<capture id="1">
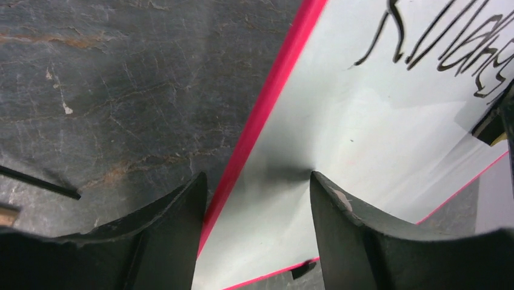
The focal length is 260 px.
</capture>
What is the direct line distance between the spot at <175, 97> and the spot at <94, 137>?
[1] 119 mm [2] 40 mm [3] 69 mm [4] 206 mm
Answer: [3]
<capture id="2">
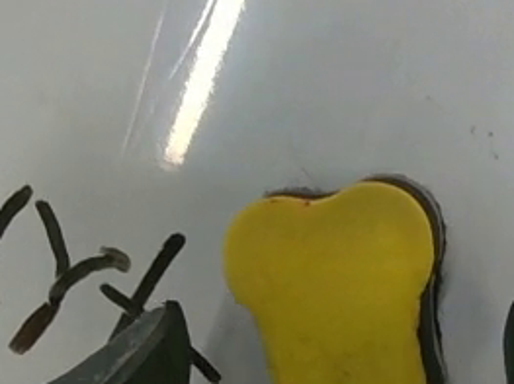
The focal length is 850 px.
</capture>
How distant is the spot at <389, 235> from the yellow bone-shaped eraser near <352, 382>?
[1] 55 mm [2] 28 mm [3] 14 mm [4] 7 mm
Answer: [2]
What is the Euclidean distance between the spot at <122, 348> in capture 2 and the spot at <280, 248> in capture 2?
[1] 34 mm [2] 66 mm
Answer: [1]
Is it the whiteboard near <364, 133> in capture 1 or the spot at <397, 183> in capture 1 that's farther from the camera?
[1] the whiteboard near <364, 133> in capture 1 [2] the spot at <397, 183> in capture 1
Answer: [2]
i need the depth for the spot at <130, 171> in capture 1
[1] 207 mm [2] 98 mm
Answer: [1]
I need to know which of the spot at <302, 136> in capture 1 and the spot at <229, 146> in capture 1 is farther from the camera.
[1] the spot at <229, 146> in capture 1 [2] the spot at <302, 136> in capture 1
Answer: [1]
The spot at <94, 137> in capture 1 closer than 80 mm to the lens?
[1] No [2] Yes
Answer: [1]
